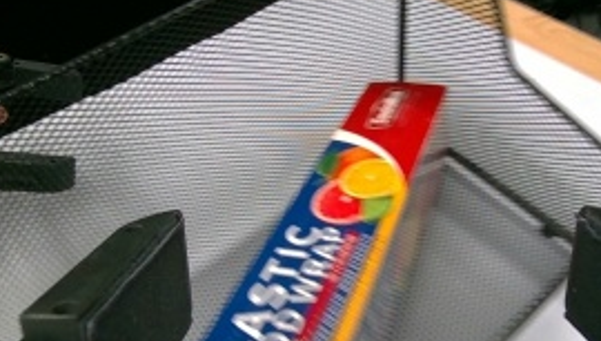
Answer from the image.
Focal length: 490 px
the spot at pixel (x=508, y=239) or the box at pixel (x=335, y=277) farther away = spot at pixel (x=508, y=239)
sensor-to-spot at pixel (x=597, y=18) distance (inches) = 60
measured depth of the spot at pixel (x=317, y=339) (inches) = 7
